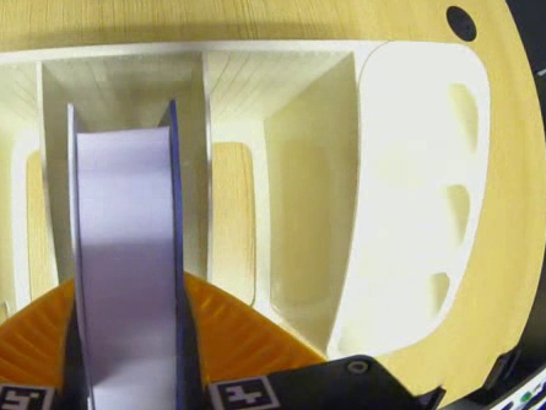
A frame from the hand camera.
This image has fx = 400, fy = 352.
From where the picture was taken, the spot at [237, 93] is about 9.7 in away.
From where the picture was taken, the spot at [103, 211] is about 4.9 in away.
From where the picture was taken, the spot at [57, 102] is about 6.8 in away.
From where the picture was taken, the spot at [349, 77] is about 8.2 in away.
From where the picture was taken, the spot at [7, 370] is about 3.2 in away.
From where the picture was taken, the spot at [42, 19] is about 11.8 in away.
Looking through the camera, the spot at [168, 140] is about 5.3 in away.
